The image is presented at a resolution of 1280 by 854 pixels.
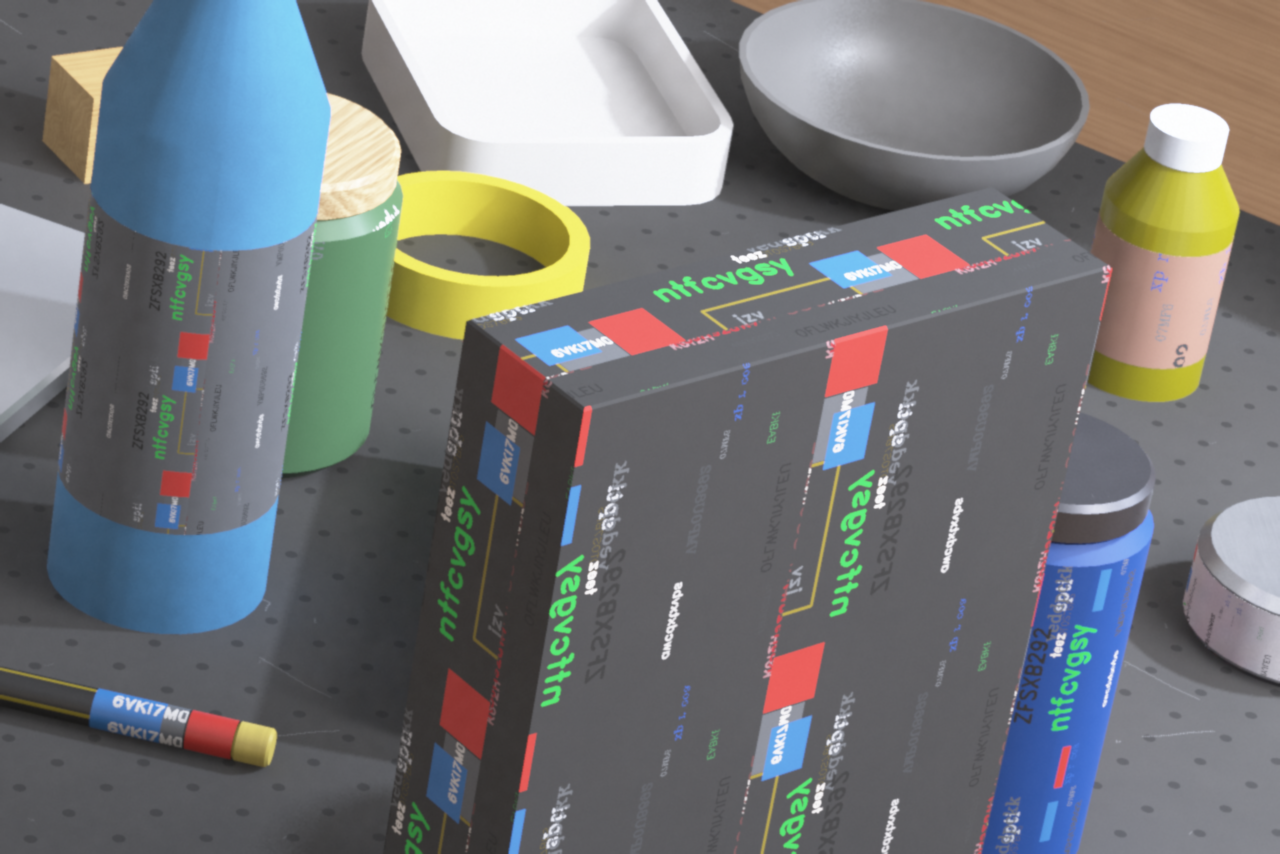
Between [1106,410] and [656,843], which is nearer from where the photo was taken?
[656,843]

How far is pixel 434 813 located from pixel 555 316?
0.515ft

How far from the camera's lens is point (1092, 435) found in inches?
68.45

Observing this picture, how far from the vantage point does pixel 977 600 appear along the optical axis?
1.611 meters

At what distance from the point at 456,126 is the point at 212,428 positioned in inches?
14.28

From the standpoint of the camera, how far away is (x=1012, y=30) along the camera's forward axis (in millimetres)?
2241

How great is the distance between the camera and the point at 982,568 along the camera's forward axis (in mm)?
1604

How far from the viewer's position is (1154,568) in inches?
77.51

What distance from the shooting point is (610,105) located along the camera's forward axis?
2.220m

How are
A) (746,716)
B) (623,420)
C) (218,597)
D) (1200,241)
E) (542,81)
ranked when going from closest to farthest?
(623,420) → (746,716) → (218,597) → (1200,241) → (542,81)

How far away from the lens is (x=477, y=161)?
2.123 metres

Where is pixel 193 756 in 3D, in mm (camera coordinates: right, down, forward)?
(-147, 108, 1769)

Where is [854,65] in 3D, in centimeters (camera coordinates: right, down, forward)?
(9.0, -15.1, 224.8)

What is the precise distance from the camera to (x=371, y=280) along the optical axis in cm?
190.0

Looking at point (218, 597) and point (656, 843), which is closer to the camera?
point (656, 843)

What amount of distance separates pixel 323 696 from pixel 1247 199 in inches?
98.01

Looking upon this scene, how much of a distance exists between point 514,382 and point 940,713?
22.0 cm
